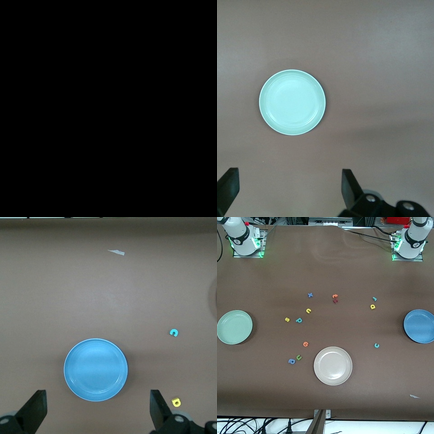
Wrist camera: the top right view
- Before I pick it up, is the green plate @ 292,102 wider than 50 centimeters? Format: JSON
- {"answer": false}
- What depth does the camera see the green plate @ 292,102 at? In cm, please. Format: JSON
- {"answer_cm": 54.4}
